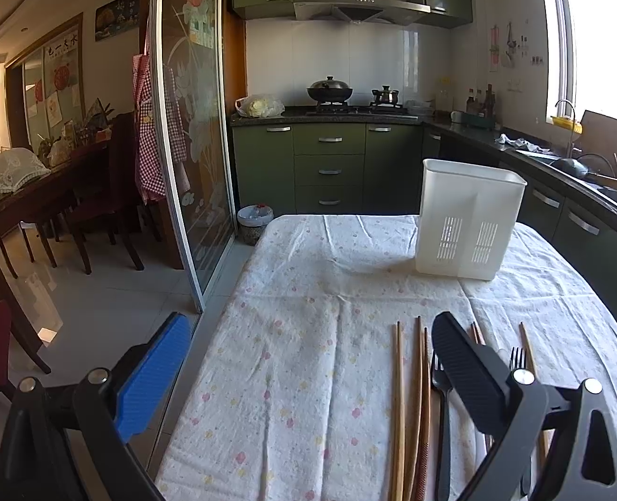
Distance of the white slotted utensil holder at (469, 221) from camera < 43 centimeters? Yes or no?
Yes
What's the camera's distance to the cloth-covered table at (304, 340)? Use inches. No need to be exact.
Approximately 12 inches
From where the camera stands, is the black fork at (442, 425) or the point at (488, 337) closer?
The black fork at (442, 425)
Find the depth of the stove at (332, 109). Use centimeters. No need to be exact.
Approximately 189 centimeters
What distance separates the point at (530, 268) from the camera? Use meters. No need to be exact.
Approximately 0.40 meters
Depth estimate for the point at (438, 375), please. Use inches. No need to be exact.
Approximately 10 inches
